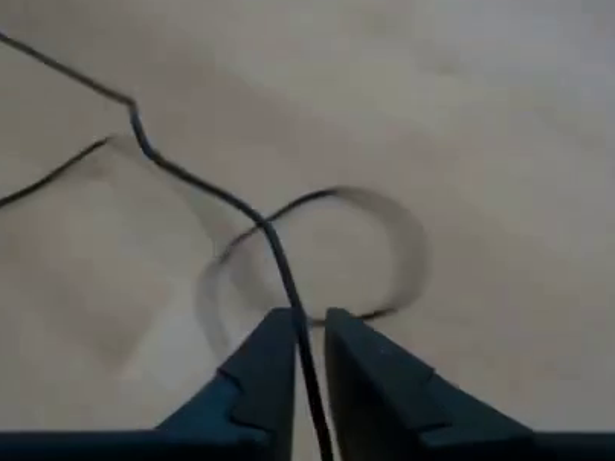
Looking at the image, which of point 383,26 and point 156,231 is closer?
point 156,231

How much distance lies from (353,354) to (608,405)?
0.464ft

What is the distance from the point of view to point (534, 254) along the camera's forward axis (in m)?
0.195

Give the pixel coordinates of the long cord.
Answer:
[188, 179]

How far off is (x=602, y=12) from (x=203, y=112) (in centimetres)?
17.3

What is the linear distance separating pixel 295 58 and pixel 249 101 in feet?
0.092

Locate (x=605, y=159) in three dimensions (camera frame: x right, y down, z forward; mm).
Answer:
(116, -28, 204)

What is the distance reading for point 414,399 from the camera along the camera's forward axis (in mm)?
67

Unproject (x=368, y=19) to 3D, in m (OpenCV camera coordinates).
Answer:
(0.026, -0.093, 0.223)

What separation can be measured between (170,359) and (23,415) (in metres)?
0.062

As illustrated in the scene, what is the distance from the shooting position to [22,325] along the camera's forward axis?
193 millimetres

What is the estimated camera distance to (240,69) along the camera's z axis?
0.719ft

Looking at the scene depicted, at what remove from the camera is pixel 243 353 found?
80 mm

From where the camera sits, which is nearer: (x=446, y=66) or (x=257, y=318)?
(x=257, y=318)

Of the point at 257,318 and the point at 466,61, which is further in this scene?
the point at 466,61

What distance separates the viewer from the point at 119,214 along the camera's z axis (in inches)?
8.04

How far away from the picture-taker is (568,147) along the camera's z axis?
0.674 ft

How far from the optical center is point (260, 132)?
0.211 m
